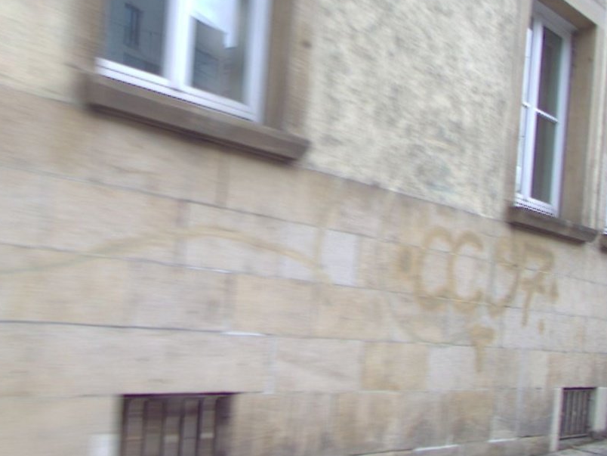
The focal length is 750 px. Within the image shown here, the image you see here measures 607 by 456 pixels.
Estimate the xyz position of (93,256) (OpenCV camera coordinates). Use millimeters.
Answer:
(-945, 121, 3285)

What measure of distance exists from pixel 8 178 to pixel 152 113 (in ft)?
2.53

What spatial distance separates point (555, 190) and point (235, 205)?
411cm

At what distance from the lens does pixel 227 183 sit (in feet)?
12.8

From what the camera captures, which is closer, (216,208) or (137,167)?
(137,167)

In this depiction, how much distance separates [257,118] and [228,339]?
1261mm

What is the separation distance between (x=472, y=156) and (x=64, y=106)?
10.8 ft

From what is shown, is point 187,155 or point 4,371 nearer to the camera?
point 4,371

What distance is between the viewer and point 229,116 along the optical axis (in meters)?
4.21

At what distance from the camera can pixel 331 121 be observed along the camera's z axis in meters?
4.52

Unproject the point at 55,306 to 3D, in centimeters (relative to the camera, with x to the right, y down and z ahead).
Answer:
(-107, 32, 312)

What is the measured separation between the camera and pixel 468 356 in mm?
5589

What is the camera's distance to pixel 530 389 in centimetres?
633

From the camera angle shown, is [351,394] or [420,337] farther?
[420,337]

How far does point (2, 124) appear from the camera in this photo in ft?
9.73

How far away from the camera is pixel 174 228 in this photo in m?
3.64

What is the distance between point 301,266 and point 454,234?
1584mm

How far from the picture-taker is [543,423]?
6.45 meters

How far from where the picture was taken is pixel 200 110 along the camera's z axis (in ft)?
12.0

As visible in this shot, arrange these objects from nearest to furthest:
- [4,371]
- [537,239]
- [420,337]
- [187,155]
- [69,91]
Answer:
[4,371], [69,91], [187,155], [420,337], [537,239]

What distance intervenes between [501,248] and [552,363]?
1295 mm

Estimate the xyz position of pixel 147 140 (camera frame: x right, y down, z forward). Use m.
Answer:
(-0.74, -0.40, 3.53)

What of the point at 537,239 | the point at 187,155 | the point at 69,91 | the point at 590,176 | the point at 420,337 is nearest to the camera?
the point at 69,91
